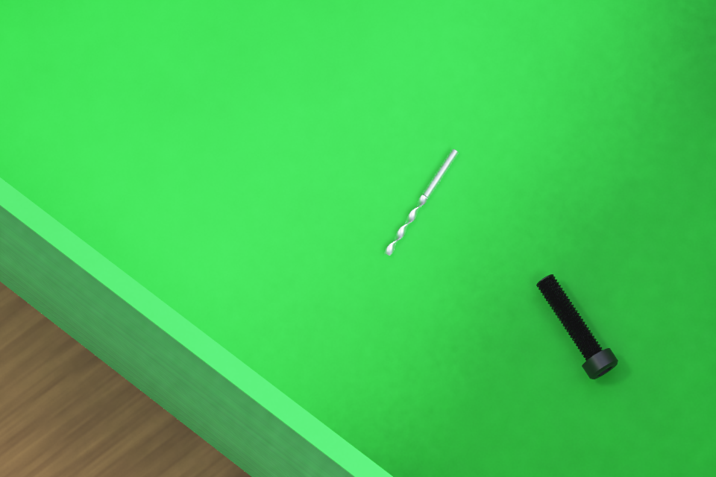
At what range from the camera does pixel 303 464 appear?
58.5cm

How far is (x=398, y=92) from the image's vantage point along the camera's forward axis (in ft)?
2.573

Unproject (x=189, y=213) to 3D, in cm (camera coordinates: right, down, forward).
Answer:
(-6.5, -1.0, 77.4)

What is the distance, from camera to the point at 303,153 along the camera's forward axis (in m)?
0.779

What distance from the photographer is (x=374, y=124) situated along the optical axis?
2.562ft

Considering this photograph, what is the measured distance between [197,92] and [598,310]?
0.179m

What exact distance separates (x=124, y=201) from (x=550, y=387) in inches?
7.03

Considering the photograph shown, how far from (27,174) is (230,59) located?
3.60 inches

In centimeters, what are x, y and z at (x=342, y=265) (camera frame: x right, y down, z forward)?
(-0.6, 1.0, 76.5)

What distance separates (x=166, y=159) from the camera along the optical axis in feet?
2.562

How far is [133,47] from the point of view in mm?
795

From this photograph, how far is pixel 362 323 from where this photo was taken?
29.85 inches

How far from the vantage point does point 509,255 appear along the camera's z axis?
763 millimetres

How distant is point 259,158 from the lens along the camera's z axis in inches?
30.68

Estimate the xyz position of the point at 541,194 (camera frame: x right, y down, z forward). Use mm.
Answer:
(70, -17, 769)

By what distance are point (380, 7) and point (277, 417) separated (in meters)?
0.302

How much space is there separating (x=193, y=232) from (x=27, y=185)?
6.8 centimetres

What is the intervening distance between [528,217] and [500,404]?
74mm
